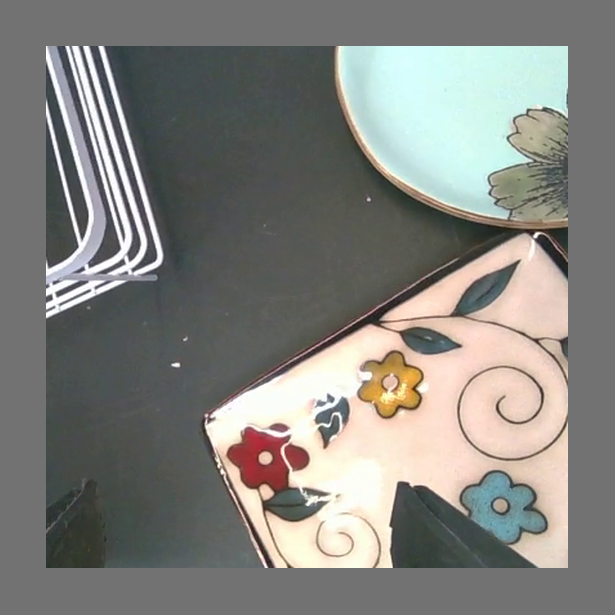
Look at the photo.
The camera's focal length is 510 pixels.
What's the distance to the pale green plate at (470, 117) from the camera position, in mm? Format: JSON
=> {"result_mm": 264}
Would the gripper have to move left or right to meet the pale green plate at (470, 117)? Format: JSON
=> {"result": "right"}
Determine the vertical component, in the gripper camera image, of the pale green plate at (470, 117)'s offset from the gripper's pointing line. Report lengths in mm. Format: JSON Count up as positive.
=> {"up_mm": 61}
